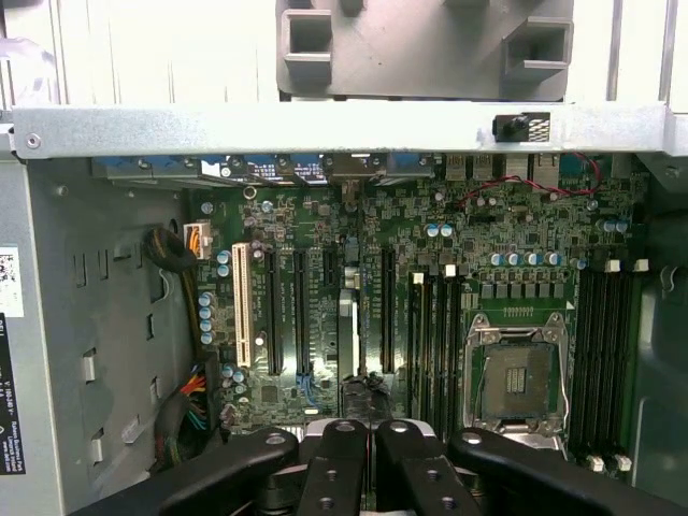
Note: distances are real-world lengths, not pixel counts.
The distance from pixel column 105, row 144 to pixel column 414, row 325 is 21.7 centimeters.
Judging by eye, pixel column 534, row 22 is 25.9 centimeters from the camera.
The photo places pixel column 285, row 264 at a depth of 29.9 centimeters.
The direct distance between pixel column 349, row 124 and pixel column 534, row 22 works out to 19.3 centimeters.
From where the picture was taken, pixel column 349, row 124 is about 14.3 centimeters away.
Pixel column 414, row 325 is at a depth of 29.4 centimeters.
The depth gap between pixel column 105, row 144 and the farther pixel column 463, row 215 is 15.4 centimeters.
